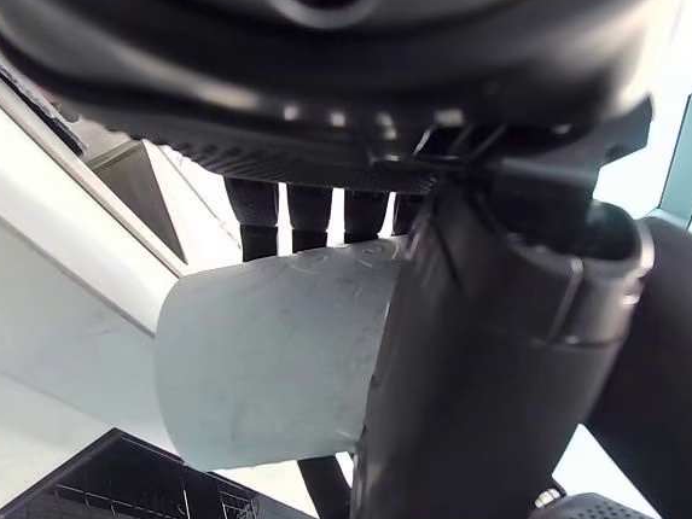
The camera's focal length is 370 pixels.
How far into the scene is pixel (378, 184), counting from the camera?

Around 7.6 centimeters

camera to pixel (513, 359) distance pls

Around 4.7 centimeters

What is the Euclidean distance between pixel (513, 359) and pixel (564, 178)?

Around 2.7 centimeters

